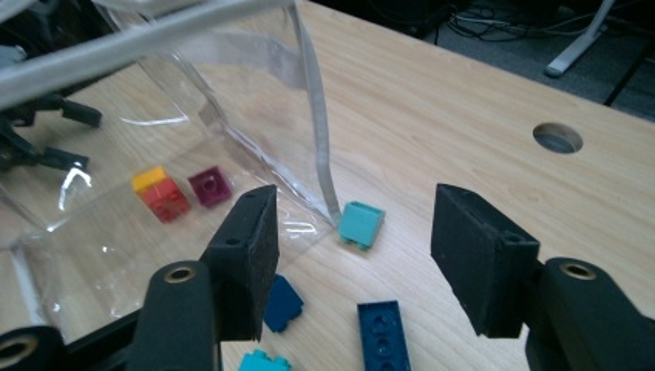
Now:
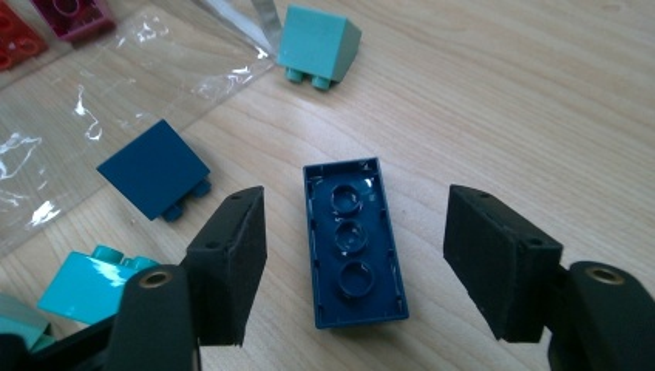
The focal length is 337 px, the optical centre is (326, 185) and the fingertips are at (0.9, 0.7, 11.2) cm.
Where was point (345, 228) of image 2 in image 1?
[380, 342]
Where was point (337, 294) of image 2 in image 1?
out of view
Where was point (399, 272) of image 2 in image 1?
[410, 370]
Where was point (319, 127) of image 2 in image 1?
[361, 273]
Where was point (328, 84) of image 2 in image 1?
[367, 247]
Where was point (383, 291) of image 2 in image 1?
out of view
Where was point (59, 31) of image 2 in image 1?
[202, 201]
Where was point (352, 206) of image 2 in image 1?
[384, 328]
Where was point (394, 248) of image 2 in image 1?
[407, 355]
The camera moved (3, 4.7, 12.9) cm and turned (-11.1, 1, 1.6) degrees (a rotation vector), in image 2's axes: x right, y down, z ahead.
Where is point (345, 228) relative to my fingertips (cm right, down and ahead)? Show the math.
Match in image 1: (380, 342)
Lens distortion: small
Without the rotation = (380, 342) rotated by (11.1, -1, -1.6) degrees = (374, 267)
Disparity in y = 267 - 228 = 39 px
Pixels from centre = 267 - 185 = 82 px
Depth = (focal length * move down - pixels from centre * move ahead) / disparity = (337 * 4.7 - 82 * 12.9) / 39 = (1583.9 - 1057.8) / 39 = 526.1 / 39 = 13.5 cm
Right of the camera = (x - centre x) * depth / focal length = (345 - 326) * 13.5 / 337 = 0.8 cm
Down from the camera = (y - centre y) * depth / focal length = (228 - 185) * 13.5 / 337 = 1.7 cm
Offset = (right, down, depth) - fingertips = (0.8, 1.7, 13.5) - (0.9, 0.7, 11.2) = (-0.1, 1.0, 2.3) cm
Would the fingertips close on that exact spot? no
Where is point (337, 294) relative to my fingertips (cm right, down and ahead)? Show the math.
Match in image 1: out of view, so can't triangulate
Depth by eye: about 12.1 cm
Right of the camera = (x - centre x) * depth / focal length = (337 - 326) * 12.1 / 337 = 0.4 cm
Down from the camera = (y - centre y) * depth / focal length = (294 - 185) * 12.1 / 337 = 3.9 cm
Offset = (right, down, depth) - fingertips = (0.4, 3.9, 12.1) - (0.9, 0.7, 11.2) = (-0.5, 3.2, 0.9) cm
Would the fingertips close on that exact spot? no
